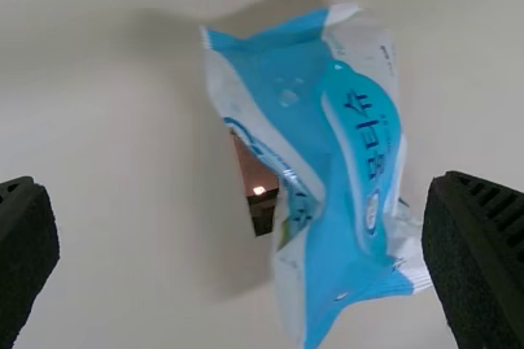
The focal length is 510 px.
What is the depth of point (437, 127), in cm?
28.0
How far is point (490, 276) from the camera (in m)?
0.083
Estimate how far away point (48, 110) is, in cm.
22.2
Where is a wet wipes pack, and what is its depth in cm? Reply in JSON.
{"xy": [305, 88], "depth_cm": 18.8}
